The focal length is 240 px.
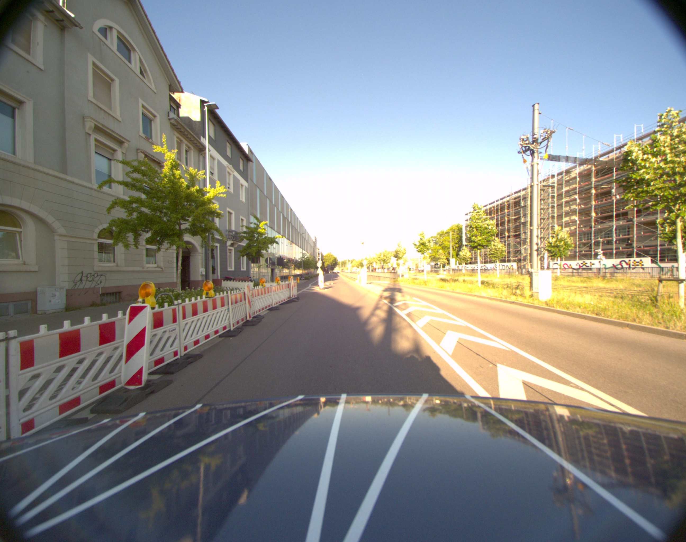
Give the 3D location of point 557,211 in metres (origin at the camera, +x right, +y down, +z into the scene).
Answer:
(43.81, -12.86, 49.60)

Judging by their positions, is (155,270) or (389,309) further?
(155,270)

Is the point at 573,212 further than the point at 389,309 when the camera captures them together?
Yes

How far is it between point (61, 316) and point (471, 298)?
17567 mm

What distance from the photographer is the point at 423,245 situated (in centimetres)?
2710

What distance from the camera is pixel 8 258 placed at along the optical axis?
821cm

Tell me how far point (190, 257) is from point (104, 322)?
1083cm

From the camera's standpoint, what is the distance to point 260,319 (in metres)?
8.76

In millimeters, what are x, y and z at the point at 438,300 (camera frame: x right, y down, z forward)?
(4851, 1391, 12374)

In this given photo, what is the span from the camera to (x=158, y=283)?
14070 millimetres

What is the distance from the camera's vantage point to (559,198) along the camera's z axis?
49.1 m

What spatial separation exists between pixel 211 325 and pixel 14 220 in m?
8.87

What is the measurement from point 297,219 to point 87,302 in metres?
60.7

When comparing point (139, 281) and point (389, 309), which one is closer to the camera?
point (389, 309)

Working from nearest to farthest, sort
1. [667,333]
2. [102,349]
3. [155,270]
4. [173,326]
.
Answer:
[102,349], [173,326], [667,333], [155,270]

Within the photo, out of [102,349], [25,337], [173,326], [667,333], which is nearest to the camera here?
[102,349]

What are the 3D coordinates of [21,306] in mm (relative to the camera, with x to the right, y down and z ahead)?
(-10778, 1100, 8032)

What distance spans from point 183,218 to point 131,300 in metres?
6.20

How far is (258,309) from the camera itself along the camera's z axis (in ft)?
28.7

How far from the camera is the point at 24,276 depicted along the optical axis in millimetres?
8129

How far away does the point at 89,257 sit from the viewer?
10.1 meters

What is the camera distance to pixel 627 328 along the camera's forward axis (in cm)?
577

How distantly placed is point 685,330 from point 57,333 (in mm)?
15266
